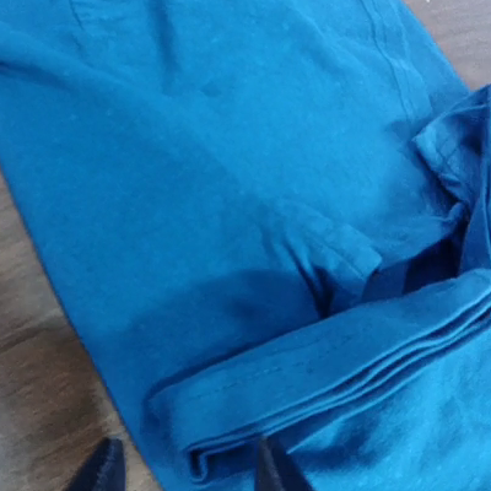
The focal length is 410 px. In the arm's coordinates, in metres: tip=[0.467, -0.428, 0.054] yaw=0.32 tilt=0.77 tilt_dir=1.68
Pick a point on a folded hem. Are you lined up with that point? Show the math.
Folded hem: at (334, 352)
Going straight down, the gripper lands at: (178, 445)
Gap right in the image ≈ 0.045 m
Gap up in the image ≈ 0.026 m
Image right, in the arm's axes = (cos(yaw), sin(yaw)) = (cos(0.32), sin(0.32)) = (0.949, 0.315)
Image up, in the arm's axes = (-sin(yaw), cos(yaw)) = (-0.315, 0.949)
Move = gap right * image right + gap up * image up = 0.045 * (0.949, 0.315) + 0.026 * (-0.315, 0.949) = (0.035, 0.039) m
Goal = tip + move = (0.467, -0.428) + (0.035, 0.039) = (0.502, -0.389) m
Distance to move = sqrt(0.035^2 + 0.039^2) = 0.052 m
Lined up (within 0.02 m)? 0.052 >= 0.02, so no
